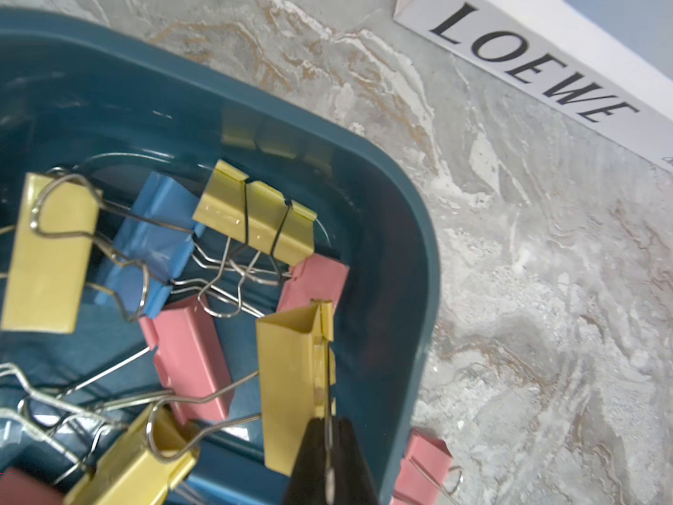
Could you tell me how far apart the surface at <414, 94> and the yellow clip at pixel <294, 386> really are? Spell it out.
six inches
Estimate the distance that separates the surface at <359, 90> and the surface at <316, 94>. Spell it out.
one inch
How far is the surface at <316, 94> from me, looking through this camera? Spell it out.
six inches
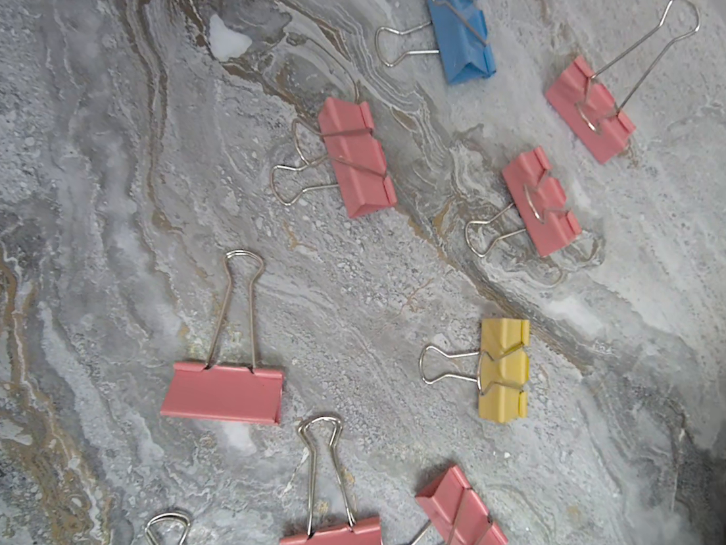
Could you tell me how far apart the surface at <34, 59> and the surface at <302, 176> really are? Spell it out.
five inches
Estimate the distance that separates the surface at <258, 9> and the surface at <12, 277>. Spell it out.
seven inches
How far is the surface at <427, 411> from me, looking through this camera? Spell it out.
nine inches
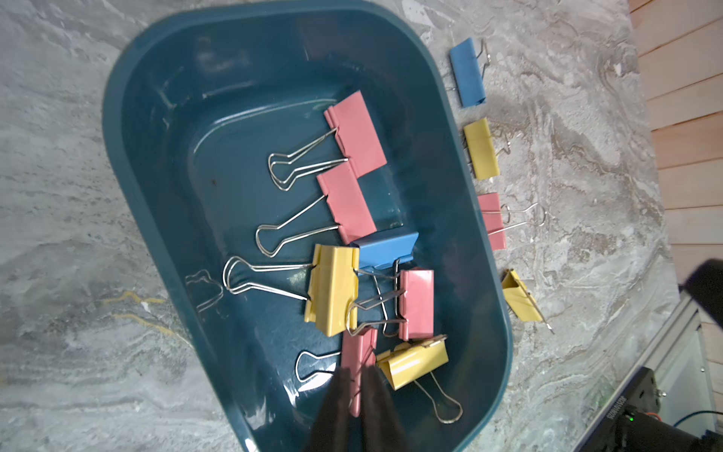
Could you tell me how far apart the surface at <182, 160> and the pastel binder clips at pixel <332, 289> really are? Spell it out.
four inches
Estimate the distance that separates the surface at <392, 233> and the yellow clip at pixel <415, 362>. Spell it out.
four inches
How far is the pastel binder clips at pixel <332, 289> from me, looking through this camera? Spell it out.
six inches
